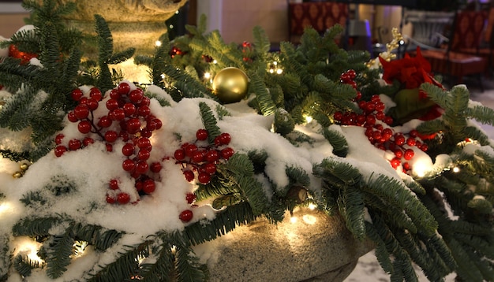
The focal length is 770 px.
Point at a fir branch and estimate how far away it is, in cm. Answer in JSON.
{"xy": [220, 224], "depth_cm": 132.9}
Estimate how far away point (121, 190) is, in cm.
131.0
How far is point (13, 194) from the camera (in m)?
1.31
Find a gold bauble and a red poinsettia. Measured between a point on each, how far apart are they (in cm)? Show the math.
Gold bauble: pixel (230, 85), depth ≈ 165.8 cm
Red poinsettia: pixel (411, 87), depth ≈ 164.6 cm
Gap in the image plane ≈ 38.9 cm
Depth gap = 165.8 − 164.6 = 1.2 cm
Total distance = √(gap in the image plane² + depth gap²) = √(38.9² + 1.2²) = 38.9 cm
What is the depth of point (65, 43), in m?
1.54
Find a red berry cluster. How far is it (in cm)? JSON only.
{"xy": [114, 129], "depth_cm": 134.6}
